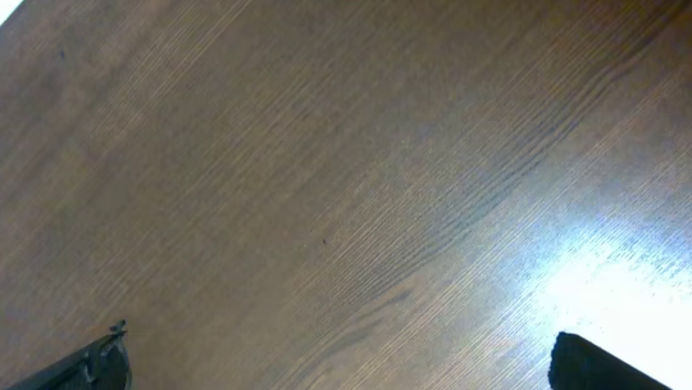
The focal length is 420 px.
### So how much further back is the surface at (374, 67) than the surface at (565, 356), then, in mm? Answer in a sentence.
The difference in camera distance, the surface at (374, 67) minus the surface at (565, 356), is 273 millimetres.

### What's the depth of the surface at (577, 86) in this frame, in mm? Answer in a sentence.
Relative to the camera, the surface at (577, 86) sits at a depth of 363 millimetres.

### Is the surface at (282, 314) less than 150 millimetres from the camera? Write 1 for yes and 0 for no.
0

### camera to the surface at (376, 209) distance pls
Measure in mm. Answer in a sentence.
The surface at (376, 209) sits 364 millimetres from the camera.

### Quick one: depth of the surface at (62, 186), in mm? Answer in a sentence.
In camera coordinates, the surface at (62, 186) has a depth of 363 millimetres.

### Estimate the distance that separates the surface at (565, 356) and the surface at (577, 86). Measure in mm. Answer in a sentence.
The surface at (577, 86) lies at a distance from the surface at (565, 356) of about 337 millimetres.

